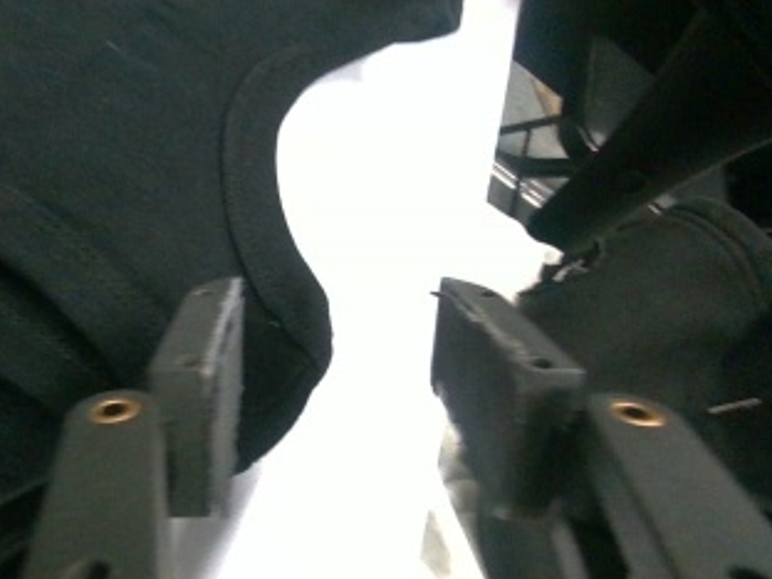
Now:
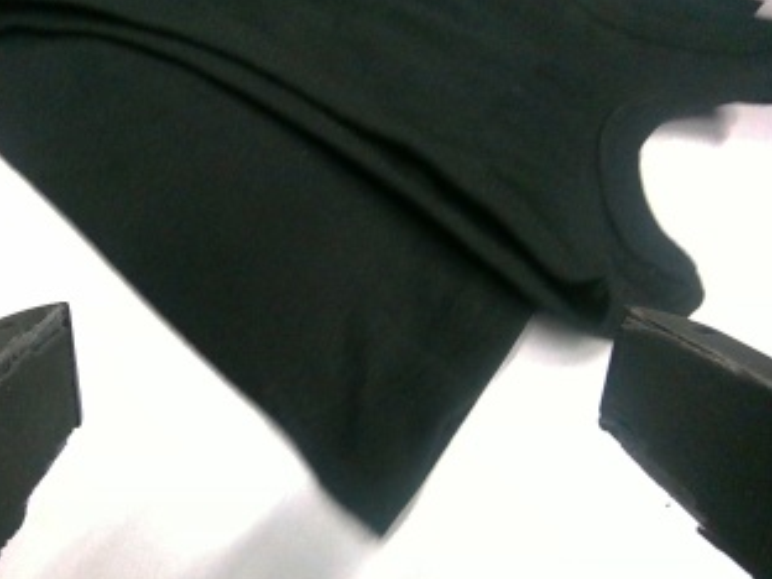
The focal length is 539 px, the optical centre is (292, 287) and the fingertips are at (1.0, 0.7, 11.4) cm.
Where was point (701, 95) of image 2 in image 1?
[354, 41]
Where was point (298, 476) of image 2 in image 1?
out of view
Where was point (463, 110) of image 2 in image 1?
[16, 91]
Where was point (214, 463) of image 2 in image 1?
out of view
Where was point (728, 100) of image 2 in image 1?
[383, 43]
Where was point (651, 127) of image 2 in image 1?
[298, 91]
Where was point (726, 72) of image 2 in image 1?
[375, 13]
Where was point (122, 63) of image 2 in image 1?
out of view
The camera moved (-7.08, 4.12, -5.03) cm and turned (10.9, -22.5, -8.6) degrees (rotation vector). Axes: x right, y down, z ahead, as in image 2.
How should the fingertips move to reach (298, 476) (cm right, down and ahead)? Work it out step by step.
In image 1: out of view, so can't triangulate
Depth ≈ 13.0 cm
Right of the camera = (x - centre x) × depth / focal length = (298 - 292) × 13.0 / 539 = 0.1 cm
Down from the camera = (y - centre y) × depth / focal length = (476 - 287) × 13.0 / 539 = 4.6 cm
Offset = (right, down, depth) - fingertips = (0.1, 4.6, 13.0) - (1.0, 0.7, 11.4) = (-0.9, 3.9, 1.6) cm
Between the fingers? no
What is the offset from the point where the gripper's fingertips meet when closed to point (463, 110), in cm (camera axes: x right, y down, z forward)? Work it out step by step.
In image 1: (16, 91)
Lens distortion: small
Without the rotation = (16, 91) rotated by (-10.9, 22.5, 8.6) degrees = (275, 196)
Parallax in x = 275 - 463 = -188 px
Pixels from centre = 275 - 292 = -17 px
Depth = (focal length × move right - pixels from centre × move ahead) / parallax = (539 × (-7.08) - (-17) × (-5.03)) / (-188) = (-3816.12 - 85.51) / (-188) = -3901.63 / (-188) = 20.8 cm
Right of the camera = (x - centre x) × depth / focal length = (463 - 292) × 20.8 / 539 = 6.6 cm
Down from the camera = (y - centre y) × depth / focal length = (110 - 287) × 20.8 / 539 = -6.8 cm
Offset = (right, down, depth) - fingertips = (6.6, -6.8, 20.8) - (1.0, 0.7, 11.4) = (5.6, -7.5, 9.4) cm
Between the fingers? no
